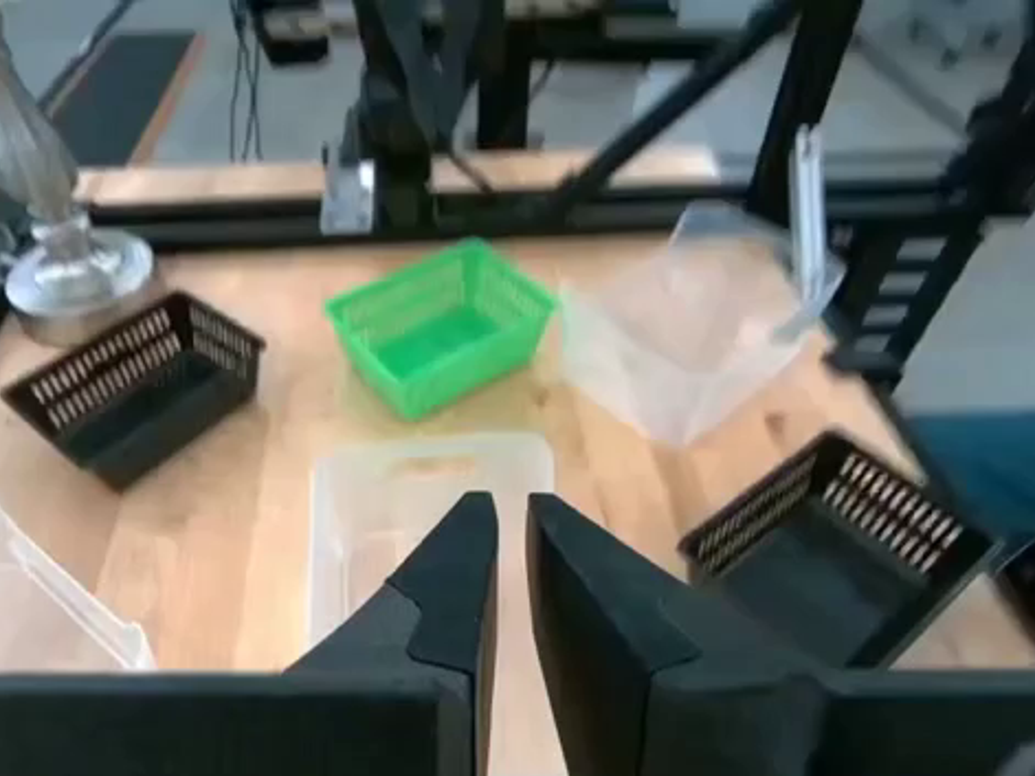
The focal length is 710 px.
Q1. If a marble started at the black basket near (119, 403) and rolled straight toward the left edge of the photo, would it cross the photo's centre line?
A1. no

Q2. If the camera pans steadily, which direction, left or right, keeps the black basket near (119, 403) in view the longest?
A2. left

